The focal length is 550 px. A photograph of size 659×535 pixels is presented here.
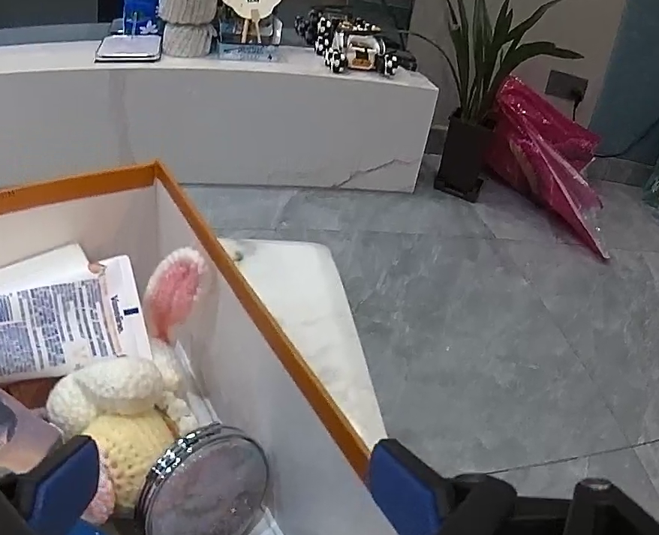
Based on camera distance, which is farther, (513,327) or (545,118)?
(545,118)

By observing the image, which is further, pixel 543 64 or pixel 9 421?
pixel 543 64

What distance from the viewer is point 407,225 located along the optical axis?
53.87 inches

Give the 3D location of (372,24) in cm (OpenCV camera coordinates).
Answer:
(13.6, -66.1, 144.4)

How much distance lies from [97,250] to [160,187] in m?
0.05

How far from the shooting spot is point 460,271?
1.25 m

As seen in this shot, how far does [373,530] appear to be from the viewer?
175mm

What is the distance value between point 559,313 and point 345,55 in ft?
2.54

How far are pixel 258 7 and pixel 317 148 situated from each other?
1.237 feet

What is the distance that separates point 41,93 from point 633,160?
1993 millimetres

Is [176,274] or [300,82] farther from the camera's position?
[300,82]

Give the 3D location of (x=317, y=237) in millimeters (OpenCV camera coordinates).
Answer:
(-25, -67, 1262)

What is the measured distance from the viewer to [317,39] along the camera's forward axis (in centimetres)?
139.6

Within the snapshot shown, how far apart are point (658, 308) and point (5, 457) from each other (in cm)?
151.2

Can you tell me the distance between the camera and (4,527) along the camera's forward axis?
0.07 m

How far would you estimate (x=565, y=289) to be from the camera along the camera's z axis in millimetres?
1282

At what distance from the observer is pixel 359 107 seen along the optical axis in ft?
4.38

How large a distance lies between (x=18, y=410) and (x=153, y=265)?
0.16 m

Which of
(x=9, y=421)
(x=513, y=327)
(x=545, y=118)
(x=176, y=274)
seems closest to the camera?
(x=9, y=421)

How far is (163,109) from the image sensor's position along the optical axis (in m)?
1.22

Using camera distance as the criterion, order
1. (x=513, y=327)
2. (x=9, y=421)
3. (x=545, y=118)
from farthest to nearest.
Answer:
(x=545, y=118) > (x=513, y=327) > (x=9, y=421)

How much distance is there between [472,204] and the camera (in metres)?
1.53

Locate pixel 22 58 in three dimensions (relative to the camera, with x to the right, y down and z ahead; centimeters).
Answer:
(-70.8, -52.3, 114.4)
